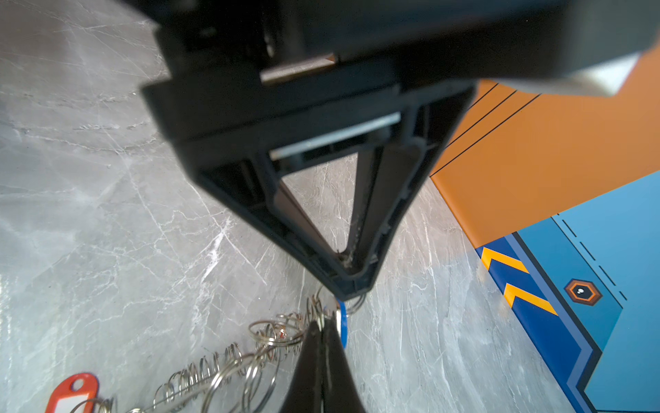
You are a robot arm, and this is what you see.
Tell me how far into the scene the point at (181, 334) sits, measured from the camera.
Approximately 7.6 inches
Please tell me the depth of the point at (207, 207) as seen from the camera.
Approximately 10.2 inches
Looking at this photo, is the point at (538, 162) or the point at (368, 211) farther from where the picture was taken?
The point at (538, 162)
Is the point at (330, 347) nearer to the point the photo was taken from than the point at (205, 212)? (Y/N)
Y
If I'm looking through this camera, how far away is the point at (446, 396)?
Approximately 11.7 inches
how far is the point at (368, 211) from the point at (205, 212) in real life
Approximately 8.8 inches
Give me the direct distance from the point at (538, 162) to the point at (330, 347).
Approximately 23.8 inches
